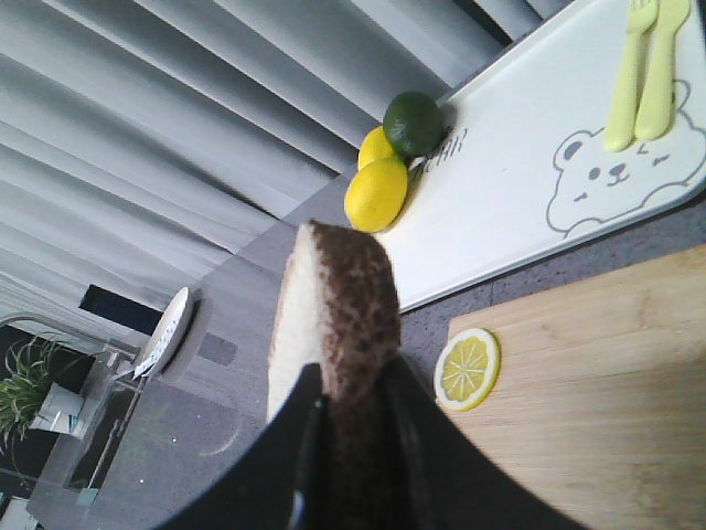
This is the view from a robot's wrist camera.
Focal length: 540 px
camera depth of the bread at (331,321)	10 centimetres
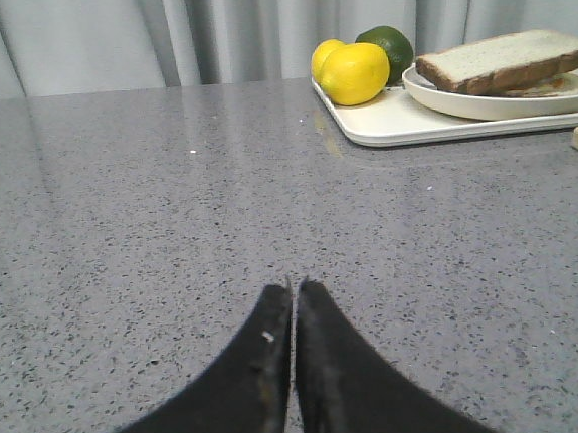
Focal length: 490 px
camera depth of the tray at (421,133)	41 centimetres
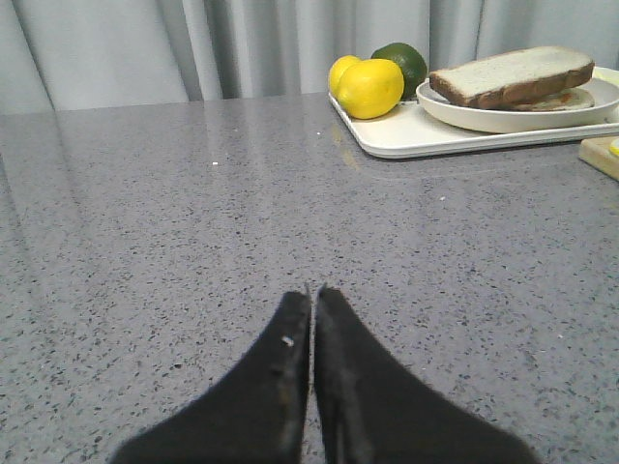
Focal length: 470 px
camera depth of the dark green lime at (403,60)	57 centimetres
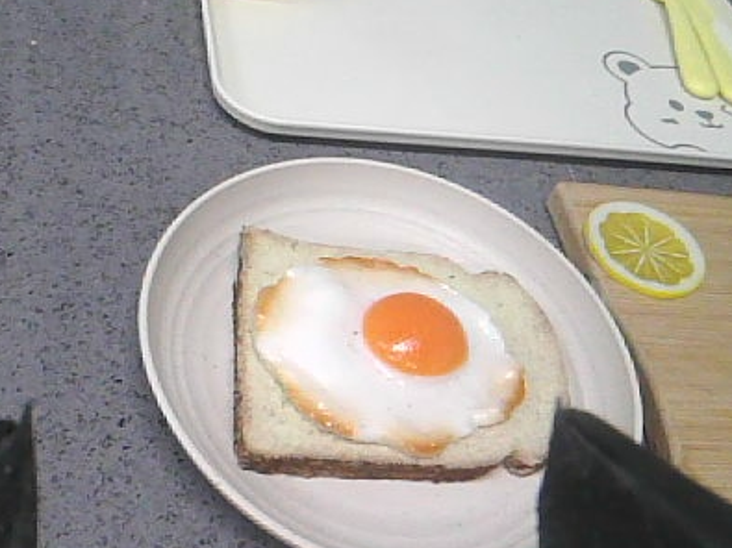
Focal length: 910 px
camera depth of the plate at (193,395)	33 centimetres
